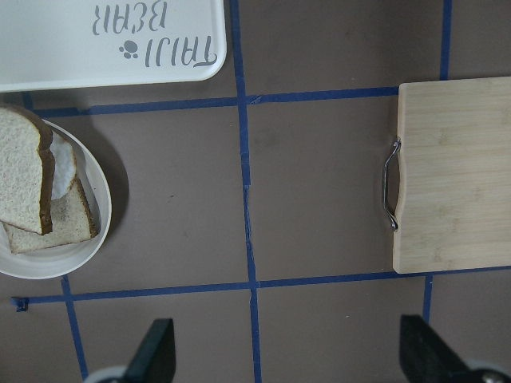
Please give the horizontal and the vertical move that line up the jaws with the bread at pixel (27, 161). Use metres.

The offset is 0.255 meters to the left and 0.063 meters up.

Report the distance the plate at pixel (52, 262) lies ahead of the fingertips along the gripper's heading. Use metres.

Approximately 0.294 meters.

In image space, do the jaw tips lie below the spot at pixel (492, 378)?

No.

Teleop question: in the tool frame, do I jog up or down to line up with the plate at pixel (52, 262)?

To aim directly at the plate at pixel (52, 262), the end effector must shift, in its own frame, down.

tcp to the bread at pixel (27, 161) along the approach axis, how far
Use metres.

0.238 meters forward.

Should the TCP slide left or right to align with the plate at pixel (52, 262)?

Left, no doubt.

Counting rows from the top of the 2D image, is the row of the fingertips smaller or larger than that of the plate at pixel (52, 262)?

The row number is larger for the fingertips.

